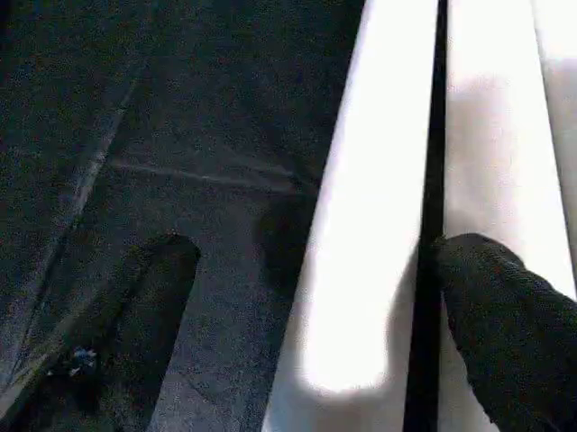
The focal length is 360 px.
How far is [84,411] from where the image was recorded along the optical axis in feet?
0.204

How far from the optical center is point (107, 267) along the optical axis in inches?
6.67

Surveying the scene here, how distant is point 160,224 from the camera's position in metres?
0.178

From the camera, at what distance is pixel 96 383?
64 mm

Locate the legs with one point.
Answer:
(380,225)
